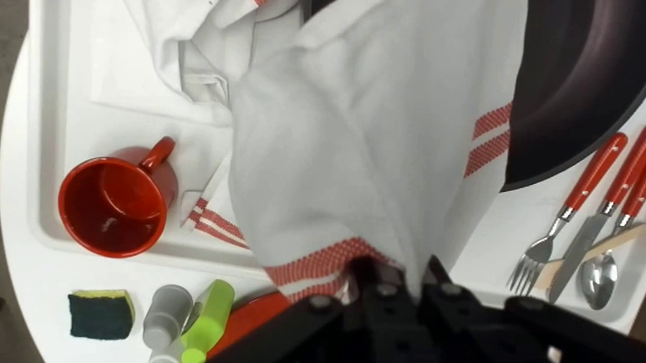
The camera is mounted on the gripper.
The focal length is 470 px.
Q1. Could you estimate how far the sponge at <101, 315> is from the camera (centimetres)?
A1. 51.2 cm

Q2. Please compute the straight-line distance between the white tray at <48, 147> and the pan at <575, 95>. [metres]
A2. 0.495 m

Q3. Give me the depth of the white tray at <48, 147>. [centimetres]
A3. 45.1 cm

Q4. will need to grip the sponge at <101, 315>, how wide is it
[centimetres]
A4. 7.0 cm

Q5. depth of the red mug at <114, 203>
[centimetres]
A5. 48.1 cm

